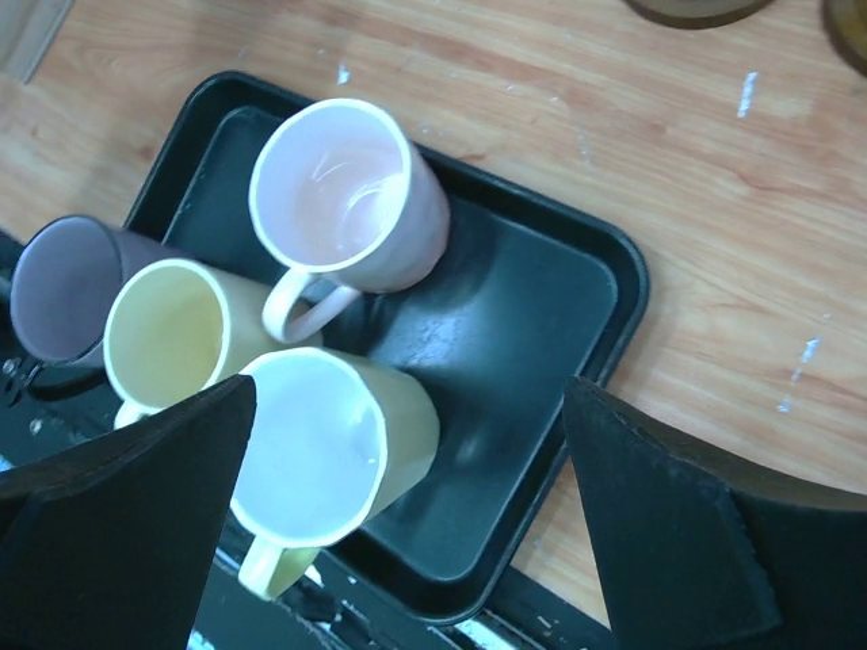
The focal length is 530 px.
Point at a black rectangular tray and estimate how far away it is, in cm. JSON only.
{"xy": [534, 297], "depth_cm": 30.9}
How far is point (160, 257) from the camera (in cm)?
32.4
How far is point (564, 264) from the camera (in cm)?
30.6
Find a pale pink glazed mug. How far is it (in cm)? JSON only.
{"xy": [347, 203], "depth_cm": 31.6}
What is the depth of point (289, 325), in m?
0.282
